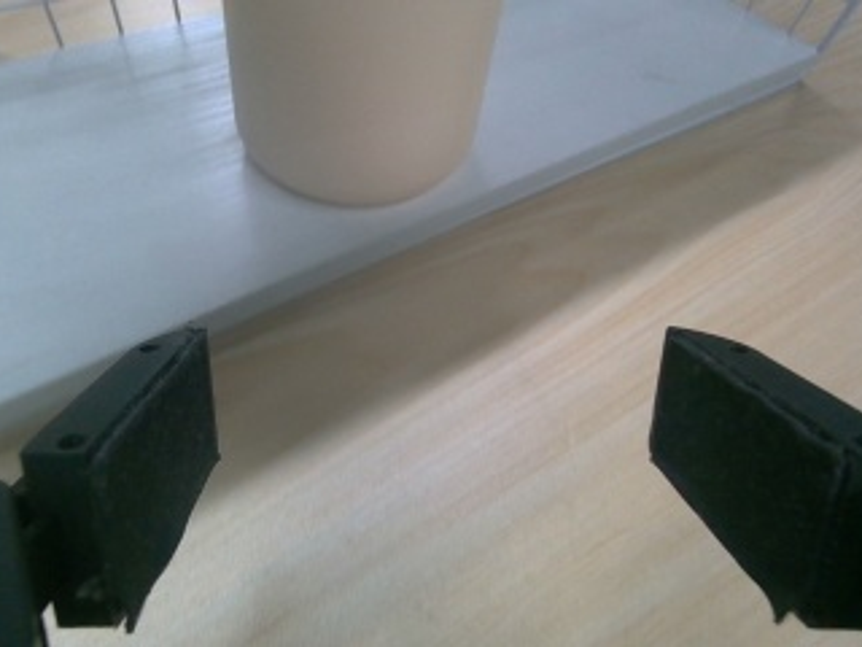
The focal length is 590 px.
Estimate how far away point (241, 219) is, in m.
0.19
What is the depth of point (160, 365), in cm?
8.4
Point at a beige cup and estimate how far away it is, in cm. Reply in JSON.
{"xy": [365, 93], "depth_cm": 16.4}
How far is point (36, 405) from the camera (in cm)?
15.5
